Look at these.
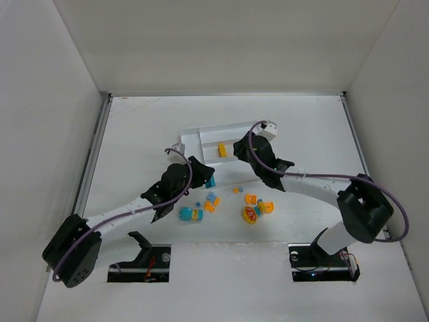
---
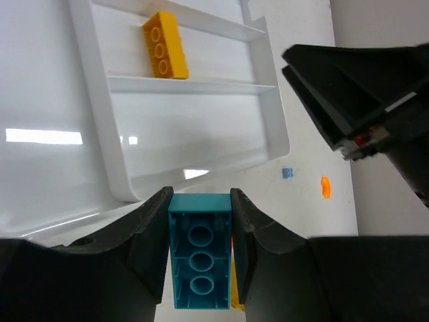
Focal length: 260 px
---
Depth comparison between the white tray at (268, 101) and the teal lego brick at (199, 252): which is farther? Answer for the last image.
white tray
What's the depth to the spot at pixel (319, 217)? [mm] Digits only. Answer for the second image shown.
516
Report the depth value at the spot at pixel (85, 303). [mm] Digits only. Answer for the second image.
53
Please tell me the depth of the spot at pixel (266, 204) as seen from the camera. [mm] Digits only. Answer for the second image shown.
393
